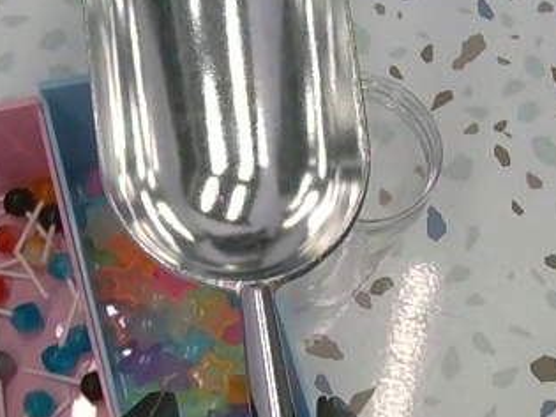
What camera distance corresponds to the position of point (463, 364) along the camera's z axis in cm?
34.9

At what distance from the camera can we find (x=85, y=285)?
271 mm

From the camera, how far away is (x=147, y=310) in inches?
13.04

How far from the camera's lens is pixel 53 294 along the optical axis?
33.3 centimetres

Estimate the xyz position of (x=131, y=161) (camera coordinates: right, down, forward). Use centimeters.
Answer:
(-3.2, -1.0, 15.3)

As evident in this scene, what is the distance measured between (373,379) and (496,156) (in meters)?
0.150

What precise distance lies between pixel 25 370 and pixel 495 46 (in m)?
0.323

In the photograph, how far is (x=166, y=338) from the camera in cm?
32.7

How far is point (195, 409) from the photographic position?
0.315 metres

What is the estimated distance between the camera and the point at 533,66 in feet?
1.397

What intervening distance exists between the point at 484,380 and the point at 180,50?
25.9cm

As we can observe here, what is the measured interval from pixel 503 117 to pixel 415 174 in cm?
6.8

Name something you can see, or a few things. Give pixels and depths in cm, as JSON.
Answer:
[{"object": "multicoloured star-shaped candies", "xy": [157, 334], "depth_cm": 32.8}]

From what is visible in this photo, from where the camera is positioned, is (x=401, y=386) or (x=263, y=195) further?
(x=401, y=386)

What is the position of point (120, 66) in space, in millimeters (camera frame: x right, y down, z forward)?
(-35, -31, 160)

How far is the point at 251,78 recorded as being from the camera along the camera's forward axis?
0.158m

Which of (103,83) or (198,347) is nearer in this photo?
(103,83)

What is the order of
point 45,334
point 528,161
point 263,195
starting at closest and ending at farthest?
point 263,195 < point 45,334 < point 528,161
